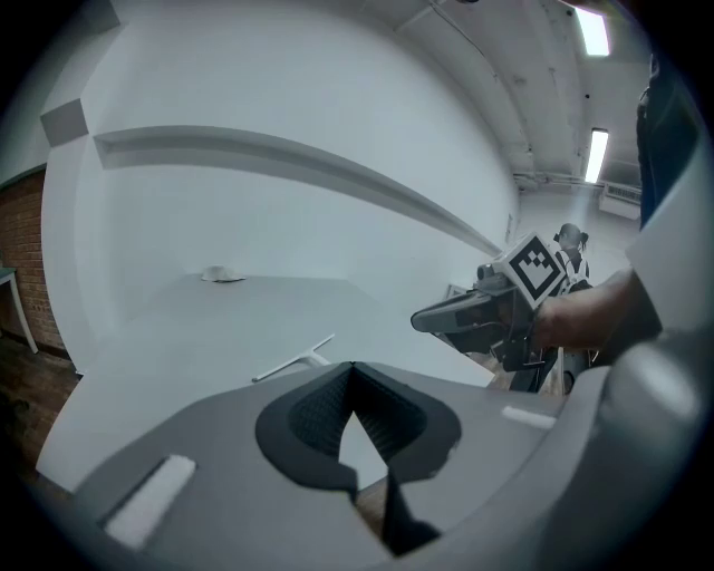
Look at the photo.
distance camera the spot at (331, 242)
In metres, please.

In this image, the depth of the spot at (331, 242) is roughly 1.078 m.

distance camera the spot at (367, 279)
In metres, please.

In this image, the depth of the spot at (367, 279) is roughly 1.313 m.

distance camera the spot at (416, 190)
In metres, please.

In this image, the depth of the spot at (416, 190) is roughly 1.107 m.

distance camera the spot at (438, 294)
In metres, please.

In this image, the depth of the spot at (438, 294) is roughly 1.925 m.

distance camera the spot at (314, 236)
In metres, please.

In this image, the depth of the spot at (314, 236) is roughly 1.011 m.

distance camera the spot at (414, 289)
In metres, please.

In this image, the depth of the spot at (414, 289) is roughly 1.642 m.

